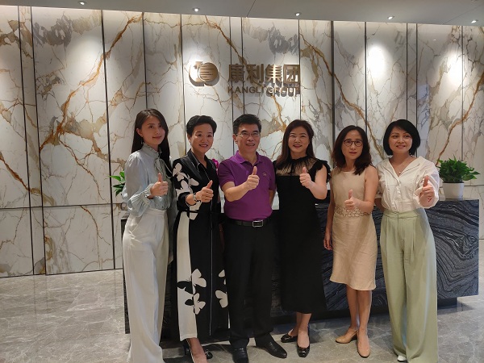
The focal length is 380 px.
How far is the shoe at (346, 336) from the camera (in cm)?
285.5
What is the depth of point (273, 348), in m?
2.721
